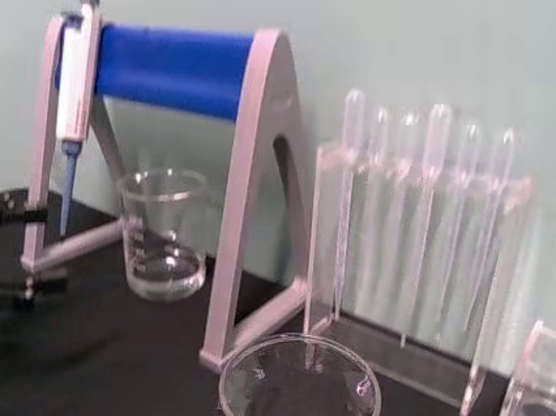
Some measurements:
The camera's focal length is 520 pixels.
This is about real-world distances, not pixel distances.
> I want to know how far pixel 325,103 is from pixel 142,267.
Around 24.8 centimeters.
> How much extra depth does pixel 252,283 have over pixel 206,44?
Just about 15.0 centimeters.
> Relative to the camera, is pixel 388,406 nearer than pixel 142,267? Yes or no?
yes
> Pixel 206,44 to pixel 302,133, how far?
Best guess: 10.8 centimeters.
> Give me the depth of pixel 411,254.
Pixel 411,254 sits about 46.2 centimeters away.
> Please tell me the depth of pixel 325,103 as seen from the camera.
48.5 centimeters or so.
